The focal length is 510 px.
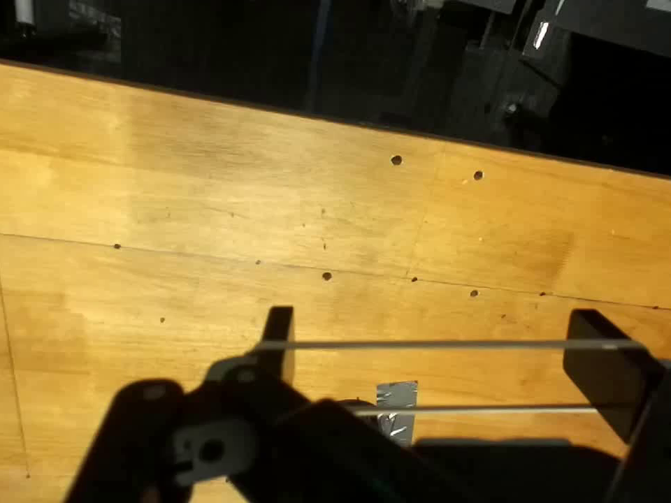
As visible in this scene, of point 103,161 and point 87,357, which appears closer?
point 103,161

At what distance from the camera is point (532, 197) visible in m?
0.494

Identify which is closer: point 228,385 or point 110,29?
point 228,385

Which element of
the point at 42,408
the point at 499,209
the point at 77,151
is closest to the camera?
the point at 77,151

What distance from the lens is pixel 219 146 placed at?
0.436m

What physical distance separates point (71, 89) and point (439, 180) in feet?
1.042

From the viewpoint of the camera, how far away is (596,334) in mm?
142

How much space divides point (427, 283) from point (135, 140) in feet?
1.004

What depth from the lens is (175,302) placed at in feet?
1.649

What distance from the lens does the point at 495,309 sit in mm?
553

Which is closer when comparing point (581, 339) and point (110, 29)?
point (581, 339)

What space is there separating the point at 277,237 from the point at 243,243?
0.032 meters

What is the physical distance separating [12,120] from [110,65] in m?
0.854

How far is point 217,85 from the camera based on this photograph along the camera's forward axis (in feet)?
3.942

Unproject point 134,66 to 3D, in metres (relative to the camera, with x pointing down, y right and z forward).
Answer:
(-0.419, -0.455, 1.166)

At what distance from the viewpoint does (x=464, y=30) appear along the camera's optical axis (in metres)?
1.199

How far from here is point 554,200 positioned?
1.635ft

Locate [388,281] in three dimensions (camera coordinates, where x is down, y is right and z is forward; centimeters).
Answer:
(3.0, 5.3, 52.0)

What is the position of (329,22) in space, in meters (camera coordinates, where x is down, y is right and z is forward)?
(-0.518, -0.014, 1.163)

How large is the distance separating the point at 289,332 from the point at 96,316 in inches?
16.58

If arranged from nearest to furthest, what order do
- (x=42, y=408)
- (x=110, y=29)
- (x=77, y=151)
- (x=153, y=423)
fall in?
1. (x=153, y=423)
2. (x=77, y=151)
3. (x=42, y=408)
4. (x=110, y=29)

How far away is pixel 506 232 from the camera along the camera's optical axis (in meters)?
0.510

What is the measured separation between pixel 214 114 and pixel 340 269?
186 millimetres
